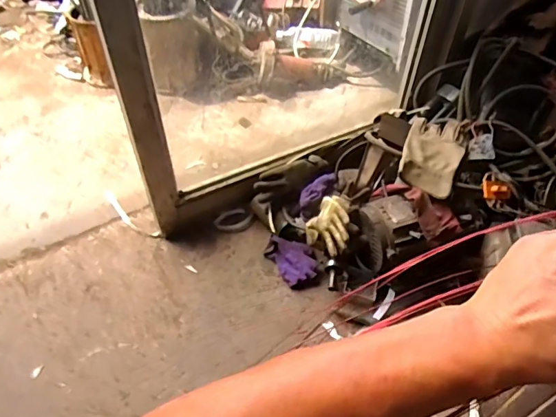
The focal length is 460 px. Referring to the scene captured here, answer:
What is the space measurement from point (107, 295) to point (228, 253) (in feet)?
0.917

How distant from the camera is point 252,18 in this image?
1.632m

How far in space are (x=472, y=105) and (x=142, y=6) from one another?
3.094 feet

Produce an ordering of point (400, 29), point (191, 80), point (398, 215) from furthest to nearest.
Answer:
point (191, 80)
point (400, 29)
point (398, 215)

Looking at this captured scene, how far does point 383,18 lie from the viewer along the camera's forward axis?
4.557ft

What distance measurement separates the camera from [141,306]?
103.5 cm

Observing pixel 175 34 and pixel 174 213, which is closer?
pixel 174 213

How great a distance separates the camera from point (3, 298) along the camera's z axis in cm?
104.8

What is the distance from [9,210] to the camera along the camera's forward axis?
1205 millimetres

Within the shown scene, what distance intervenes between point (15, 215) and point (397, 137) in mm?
953

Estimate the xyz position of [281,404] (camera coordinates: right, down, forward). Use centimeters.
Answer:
(0.2, 11.0, 26.0)

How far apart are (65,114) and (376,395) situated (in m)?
1.423

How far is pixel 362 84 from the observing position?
60.28 inches

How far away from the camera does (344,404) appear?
0.264m

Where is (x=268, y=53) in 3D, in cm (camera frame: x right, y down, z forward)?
(-2.7, -47.6, 142.6)

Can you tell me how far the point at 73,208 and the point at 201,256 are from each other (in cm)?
36.1

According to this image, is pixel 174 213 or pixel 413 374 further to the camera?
pixel 174 213

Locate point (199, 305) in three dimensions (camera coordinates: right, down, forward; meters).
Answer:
(-0.175, 0.218, 1.050)

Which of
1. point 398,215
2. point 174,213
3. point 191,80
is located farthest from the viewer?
point 191,80

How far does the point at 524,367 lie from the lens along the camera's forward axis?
0.275 metres

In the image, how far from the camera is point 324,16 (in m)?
1.584

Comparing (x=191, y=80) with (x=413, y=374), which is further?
(x=191, y=80)

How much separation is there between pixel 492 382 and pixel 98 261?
0.991 m
